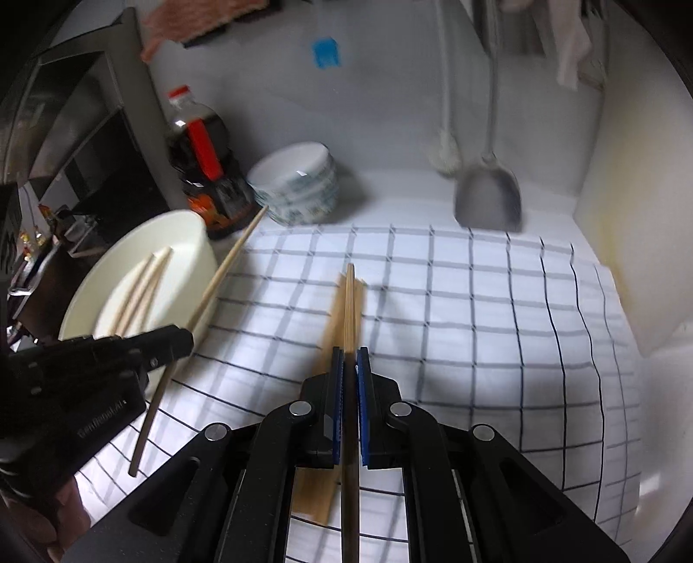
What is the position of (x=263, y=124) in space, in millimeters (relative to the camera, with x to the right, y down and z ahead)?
(-133, -269, 342)

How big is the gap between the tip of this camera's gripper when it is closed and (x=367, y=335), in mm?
119

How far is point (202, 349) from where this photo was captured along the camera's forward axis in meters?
0.26

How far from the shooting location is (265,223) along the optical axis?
40.1 cm

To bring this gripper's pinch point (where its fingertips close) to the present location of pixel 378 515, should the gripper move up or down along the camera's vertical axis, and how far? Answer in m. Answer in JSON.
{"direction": "down", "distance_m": 0.124}

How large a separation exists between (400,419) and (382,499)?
0.14 meters

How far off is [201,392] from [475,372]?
10.26 inches

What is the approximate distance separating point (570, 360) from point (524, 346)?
2.16 inches

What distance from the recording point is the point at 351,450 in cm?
8.8

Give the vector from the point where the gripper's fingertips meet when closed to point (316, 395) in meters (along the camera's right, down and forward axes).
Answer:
(-0.012, -0.001, -0.039)

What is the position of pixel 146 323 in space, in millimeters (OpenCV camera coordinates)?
(-255, 35, 265)

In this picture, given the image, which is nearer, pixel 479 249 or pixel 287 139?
pixel 479 249

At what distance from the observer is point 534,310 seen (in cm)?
23.1

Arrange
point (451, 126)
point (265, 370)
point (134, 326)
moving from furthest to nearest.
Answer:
1. point (451, 126)
2. point (134, 326)
3. point (265, 370)

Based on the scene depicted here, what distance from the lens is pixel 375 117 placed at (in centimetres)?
31.3

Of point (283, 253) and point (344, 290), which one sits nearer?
point (344, 290)

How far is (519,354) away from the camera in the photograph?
0.20m

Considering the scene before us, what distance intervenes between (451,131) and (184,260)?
0.42m

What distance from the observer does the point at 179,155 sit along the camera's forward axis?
291 mm

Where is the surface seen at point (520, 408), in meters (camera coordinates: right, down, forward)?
(0.145, 0.095, 0.176)

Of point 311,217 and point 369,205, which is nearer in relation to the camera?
point 311,217

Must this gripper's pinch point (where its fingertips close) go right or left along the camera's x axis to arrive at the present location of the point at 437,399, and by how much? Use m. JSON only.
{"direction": "right", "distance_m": 0.072}

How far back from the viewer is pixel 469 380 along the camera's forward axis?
203 mm

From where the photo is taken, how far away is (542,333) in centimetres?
21.2

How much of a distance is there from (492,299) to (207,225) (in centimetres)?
40.7

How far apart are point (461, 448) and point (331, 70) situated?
1.338 feet

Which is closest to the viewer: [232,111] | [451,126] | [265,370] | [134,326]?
[265,370]
